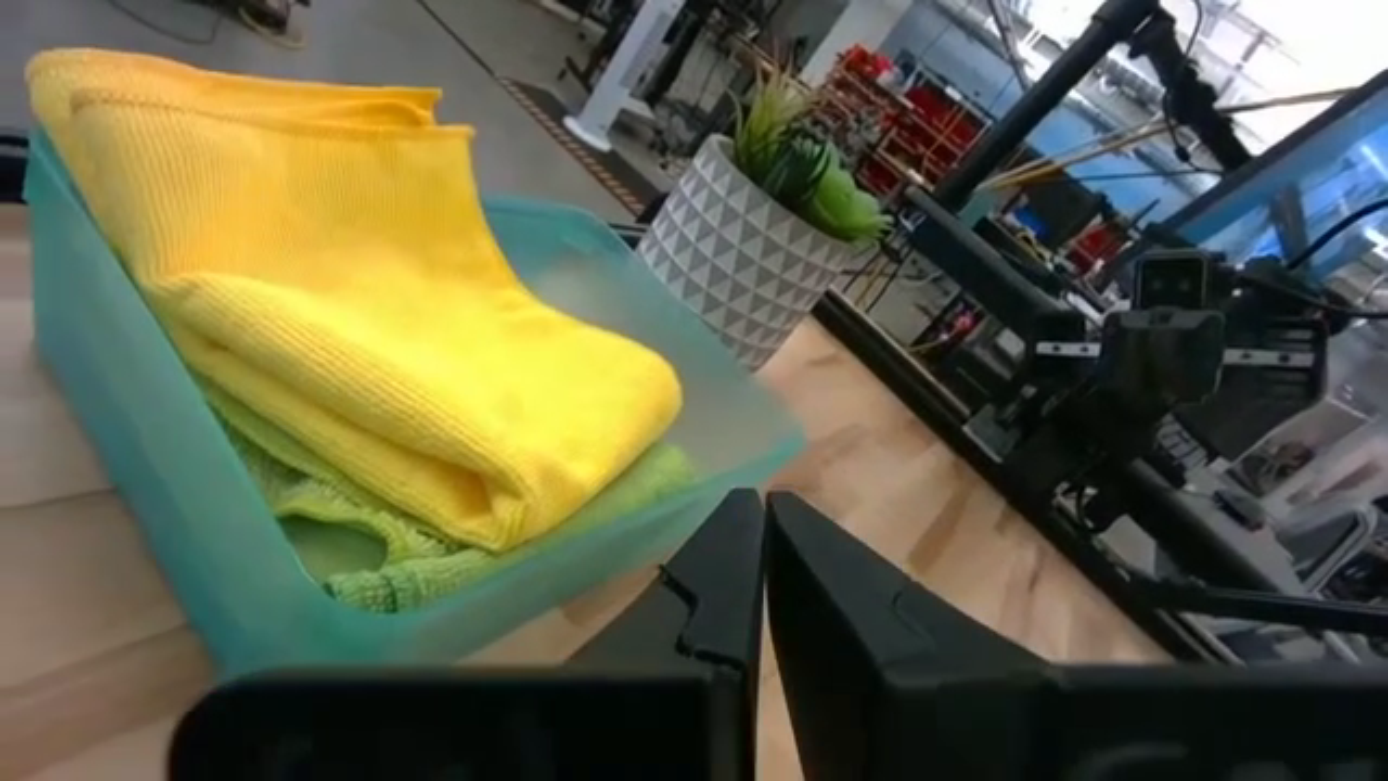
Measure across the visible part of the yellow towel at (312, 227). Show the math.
Physical span ≈ 17.9 cm
Edges: (179, 68), (559, 521)
Span in pixels = √((559 - 179)² + (521 - 68)²) = 591 px
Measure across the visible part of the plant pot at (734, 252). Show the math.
Physical span ≈ 12.2 cm
Edges: (671, 194), (805, 311)
Span in pixels = √((805 - 671)² + (311 - 194)²) = 178 px
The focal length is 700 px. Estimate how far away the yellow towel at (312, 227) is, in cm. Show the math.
Distance from the camera = focal length × physical span / span in pixels = 700 × 17.9 / 591 = 21.2 cm
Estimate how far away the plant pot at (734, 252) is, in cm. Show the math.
Distance from the camera = focal length × physical span / span in pixels = 700 × 12.2 / 178 = 48.0 cm
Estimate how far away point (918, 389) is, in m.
0.596
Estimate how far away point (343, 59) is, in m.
2.817
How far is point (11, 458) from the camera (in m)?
0.171
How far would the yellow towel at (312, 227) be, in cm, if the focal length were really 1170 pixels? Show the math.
Distance from the camera = focal length × physical span / span in pixels = 1170 × 17.9 / 591 = 35.4 cm
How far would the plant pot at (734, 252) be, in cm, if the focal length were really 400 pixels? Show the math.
Distance from the camera = focal length × physical span / span in pixels = 400 × 12.2 / 178 = 27.4 cm
